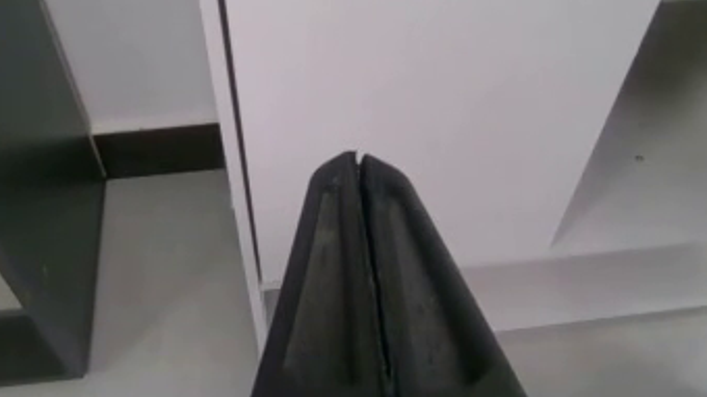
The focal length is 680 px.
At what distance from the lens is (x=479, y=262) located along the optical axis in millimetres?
587

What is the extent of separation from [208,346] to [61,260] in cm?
16.1

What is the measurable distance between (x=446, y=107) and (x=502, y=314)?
0.987 ft

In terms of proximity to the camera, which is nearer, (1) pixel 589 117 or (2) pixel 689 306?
(1) pixel 589 117

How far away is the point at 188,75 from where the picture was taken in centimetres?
69.7

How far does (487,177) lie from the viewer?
1.662 feet

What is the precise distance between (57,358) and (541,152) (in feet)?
1.450

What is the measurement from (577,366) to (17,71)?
573 millimetres

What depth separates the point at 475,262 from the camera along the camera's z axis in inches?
23.08

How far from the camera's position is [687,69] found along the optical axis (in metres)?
0.711

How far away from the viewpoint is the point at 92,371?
63.3cm

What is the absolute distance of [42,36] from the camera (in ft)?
1.987

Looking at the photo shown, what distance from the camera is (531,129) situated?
475 mm

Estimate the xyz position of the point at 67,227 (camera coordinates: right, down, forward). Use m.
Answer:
(-0.268, 0.027, 0.617)

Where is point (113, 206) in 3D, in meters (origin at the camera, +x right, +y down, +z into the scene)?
(-0.269, 0.009, 0.741)

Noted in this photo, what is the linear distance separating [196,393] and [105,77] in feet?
1.079

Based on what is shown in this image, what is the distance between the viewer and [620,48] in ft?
1.416

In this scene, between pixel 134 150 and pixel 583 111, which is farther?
pixel 134 150

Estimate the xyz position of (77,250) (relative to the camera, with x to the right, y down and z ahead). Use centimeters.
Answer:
(-26.9, 5.0, 64.3)

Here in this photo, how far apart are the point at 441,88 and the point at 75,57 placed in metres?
0.406
